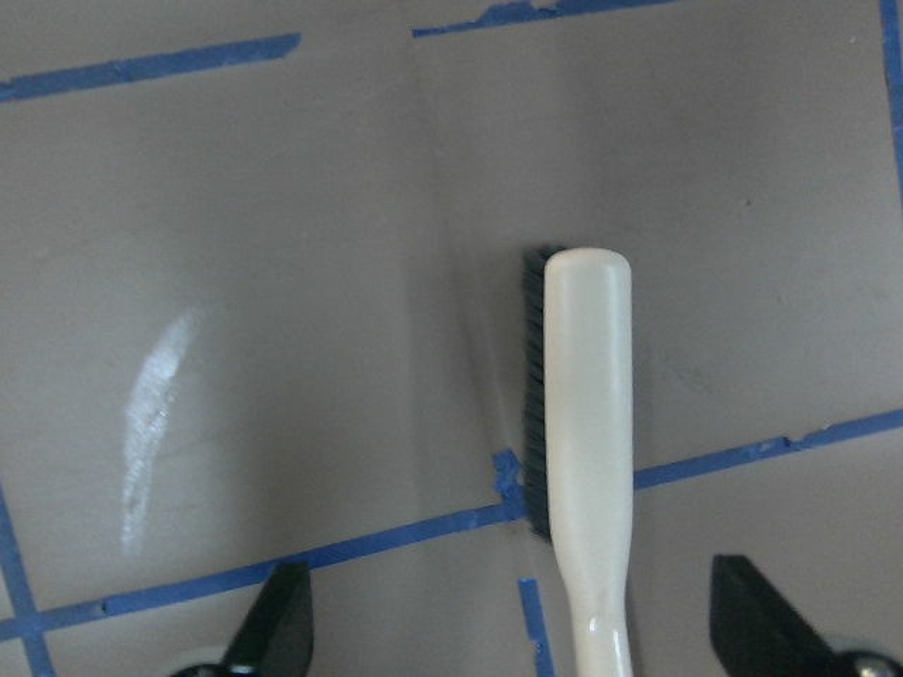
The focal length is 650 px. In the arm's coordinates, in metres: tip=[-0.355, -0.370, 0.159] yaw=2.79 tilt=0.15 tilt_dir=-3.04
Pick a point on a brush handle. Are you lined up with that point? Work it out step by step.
Brush handle: pixel (587, 367)
Where the gripper would land: (437, 440)
Error right in the picture ≈ 0.061 m
Error up in the picture ≈ 0.039 m
Picture right, in the arm's axes = (cos(yaw), sin(yaw)) = (cos(2.79), sin(2.79)) = (-0.939, 0.344)
Picture up, in the arm's axes = (-sin(yaw), cos(yaw)) = (-0.344, -0.939)
Move = error right * picture right + error up * picture up = 0.061 * (-0.939, 0.344) + 0.039 * (-0.344, -0.939) = (-0.071, -0.016) m
Goal = tip + move = (-0.355, -0.370) + (-0.071, -0.016) = (-0.426, -0.386) m
Length of the move = sqrt((-0.071)^2 + (-0.016)^2) = 0.073 m
Lined up (within 0.02 m)? 0.073 >= 0.02, so no
